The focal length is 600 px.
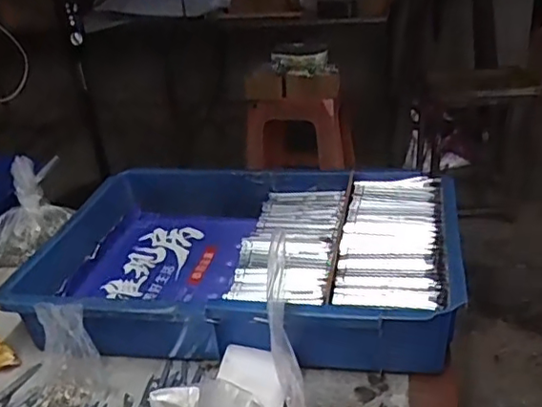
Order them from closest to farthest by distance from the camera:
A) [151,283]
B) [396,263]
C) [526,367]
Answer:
1. [396,263]
2. [151,283]
3. [526,367]

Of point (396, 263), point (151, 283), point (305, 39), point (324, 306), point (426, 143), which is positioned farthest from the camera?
point (426, 143)

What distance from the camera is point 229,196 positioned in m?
0.775

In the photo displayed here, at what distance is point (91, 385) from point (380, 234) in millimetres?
307

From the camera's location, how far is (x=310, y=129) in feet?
6.066

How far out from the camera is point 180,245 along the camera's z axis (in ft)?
2.434

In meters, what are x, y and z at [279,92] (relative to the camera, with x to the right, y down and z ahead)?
(0.024, -0.317, 1.717)

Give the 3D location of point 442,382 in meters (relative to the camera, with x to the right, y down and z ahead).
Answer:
(0.146, 0.153, 0.502)

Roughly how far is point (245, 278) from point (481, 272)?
1.141 m

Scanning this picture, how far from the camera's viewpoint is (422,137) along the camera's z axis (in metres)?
1.884

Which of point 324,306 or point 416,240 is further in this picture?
point 416,240

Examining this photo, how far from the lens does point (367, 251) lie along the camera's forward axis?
580 mm

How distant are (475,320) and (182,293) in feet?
3.188

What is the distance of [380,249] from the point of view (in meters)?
0.581

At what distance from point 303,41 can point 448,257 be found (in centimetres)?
130.6

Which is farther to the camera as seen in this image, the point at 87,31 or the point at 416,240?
the point at 87,31

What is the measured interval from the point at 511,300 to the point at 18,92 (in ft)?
5.561

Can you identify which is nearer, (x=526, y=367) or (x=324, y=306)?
(x=324, y=306)

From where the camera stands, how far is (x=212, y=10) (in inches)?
72.76

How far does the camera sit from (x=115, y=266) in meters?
0.716

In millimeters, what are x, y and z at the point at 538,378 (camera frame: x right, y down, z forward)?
(587, 383, 1283)

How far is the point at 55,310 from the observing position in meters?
0.523

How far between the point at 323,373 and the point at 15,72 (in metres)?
1.808
